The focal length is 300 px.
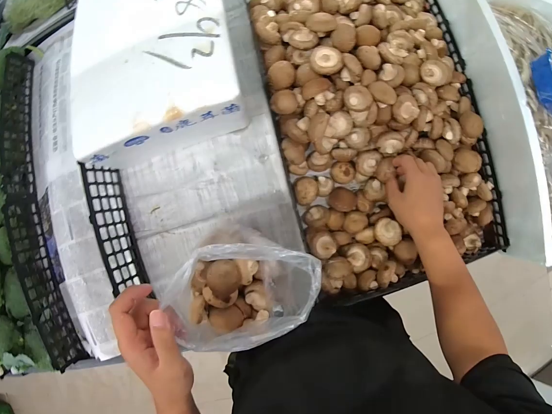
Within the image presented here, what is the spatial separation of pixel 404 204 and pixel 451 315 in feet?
0.586

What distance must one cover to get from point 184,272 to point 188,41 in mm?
309

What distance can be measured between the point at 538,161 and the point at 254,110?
1.697 feet

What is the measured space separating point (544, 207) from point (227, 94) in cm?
53.8

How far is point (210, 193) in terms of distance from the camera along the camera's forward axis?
54.3 cm

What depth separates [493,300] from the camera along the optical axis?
1256mm

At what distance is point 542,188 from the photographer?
14.06 inches

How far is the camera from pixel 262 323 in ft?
1.098

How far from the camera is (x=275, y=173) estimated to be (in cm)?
54.8

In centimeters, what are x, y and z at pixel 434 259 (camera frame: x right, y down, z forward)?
(22.2, 7.3, 37.4)

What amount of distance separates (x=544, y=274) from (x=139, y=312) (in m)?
2.206

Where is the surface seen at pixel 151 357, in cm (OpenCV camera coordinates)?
(-12.1, 13.5, 23.6)

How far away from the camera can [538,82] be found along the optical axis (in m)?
0.360

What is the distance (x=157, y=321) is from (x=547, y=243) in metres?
0.593

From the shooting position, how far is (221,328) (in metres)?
0.399

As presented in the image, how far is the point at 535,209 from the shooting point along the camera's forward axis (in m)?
0.376

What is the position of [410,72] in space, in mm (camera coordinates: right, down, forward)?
(229, -247, 456)

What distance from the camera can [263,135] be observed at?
1.803 ft
